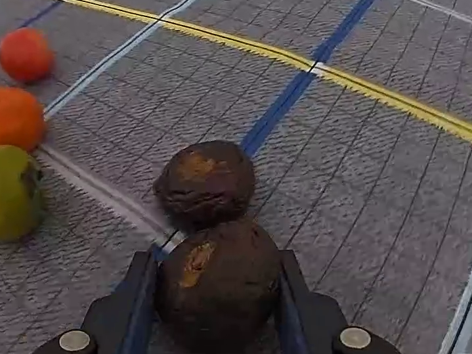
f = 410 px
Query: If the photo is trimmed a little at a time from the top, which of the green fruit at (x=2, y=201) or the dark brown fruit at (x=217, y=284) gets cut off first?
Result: the green fruit
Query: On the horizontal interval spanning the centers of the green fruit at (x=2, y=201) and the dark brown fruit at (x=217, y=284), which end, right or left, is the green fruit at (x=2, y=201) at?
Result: left
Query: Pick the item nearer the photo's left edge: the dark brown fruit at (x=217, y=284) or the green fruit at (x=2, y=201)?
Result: the green fruit
